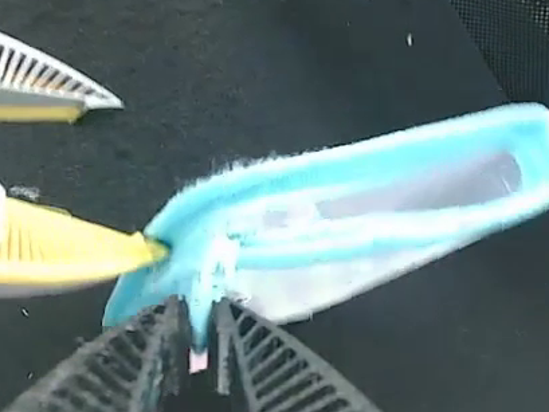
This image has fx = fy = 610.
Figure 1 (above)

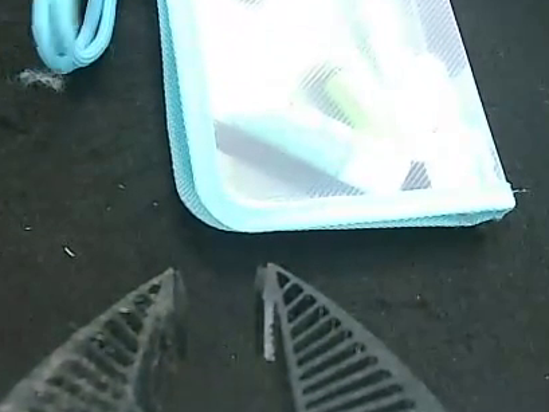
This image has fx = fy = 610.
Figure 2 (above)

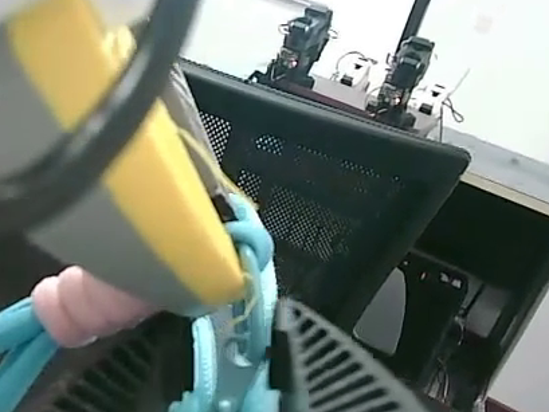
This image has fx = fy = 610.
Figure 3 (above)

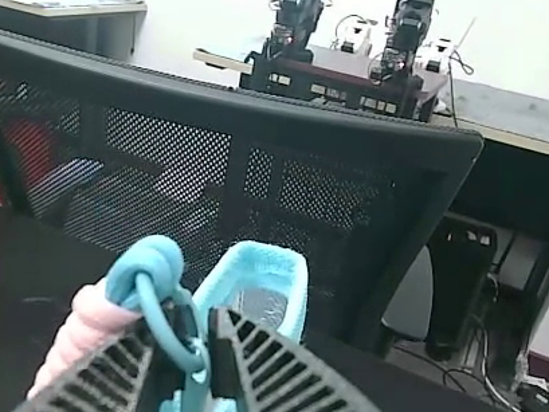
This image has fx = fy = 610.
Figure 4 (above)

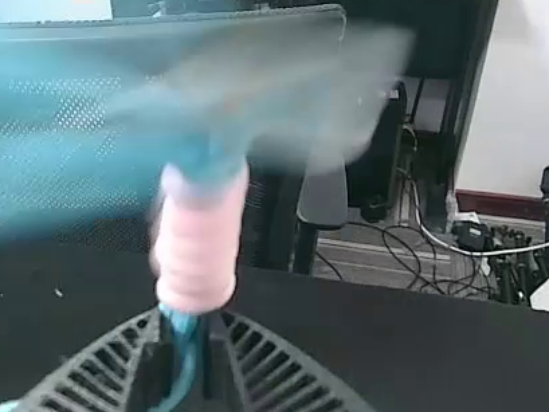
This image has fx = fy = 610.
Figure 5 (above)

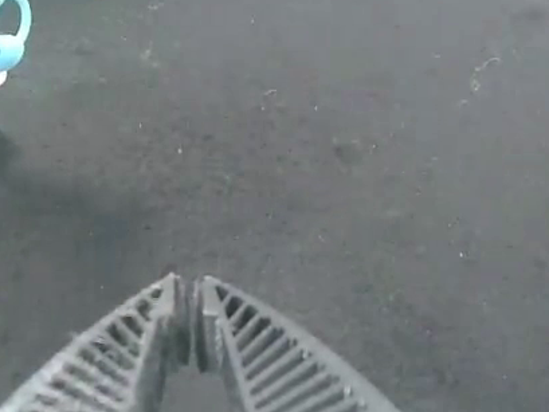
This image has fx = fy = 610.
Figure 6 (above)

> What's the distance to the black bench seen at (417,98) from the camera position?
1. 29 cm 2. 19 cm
1. 29 cm
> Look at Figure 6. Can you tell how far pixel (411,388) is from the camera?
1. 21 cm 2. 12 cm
1. 21 cm
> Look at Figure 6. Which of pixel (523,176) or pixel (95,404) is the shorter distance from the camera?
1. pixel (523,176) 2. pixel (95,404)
2. pixel (95,404)
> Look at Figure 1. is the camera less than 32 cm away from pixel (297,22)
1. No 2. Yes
1. No
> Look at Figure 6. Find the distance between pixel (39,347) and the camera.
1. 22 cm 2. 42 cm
1. 22 cm
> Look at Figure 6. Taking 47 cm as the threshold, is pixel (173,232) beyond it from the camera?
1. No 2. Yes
1. No
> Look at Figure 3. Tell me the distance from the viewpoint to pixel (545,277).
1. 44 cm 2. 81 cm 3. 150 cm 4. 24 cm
3. 150 cm
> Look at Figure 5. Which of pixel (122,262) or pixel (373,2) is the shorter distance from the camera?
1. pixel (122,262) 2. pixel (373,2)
1. pixel (122,262)
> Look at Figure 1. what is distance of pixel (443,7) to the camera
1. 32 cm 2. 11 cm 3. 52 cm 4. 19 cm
3. 52 cm
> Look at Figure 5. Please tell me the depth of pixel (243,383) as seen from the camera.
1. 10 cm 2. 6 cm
1. 10 cm
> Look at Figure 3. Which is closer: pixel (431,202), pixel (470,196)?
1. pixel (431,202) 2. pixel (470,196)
1. pixel (431,202)
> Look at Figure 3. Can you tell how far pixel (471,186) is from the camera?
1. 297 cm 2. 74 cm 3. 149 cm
3. 149 cm
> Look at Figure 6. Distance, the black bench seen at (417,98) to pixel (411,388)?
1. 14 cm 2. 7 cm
1. 14 cm
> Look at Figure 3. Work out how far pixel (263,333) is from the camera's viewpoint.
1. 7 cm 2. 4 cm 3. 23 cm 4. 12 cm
4. 12 cm
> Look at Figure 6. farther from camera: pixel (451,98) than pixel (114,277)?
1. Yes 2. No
1. Yes
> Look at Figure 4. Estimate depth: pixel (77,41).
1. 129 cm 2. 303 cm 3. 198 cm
3. 198 cm
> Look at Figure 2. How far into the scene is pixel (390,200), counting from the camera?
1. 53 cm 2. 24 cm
2. 24 cm
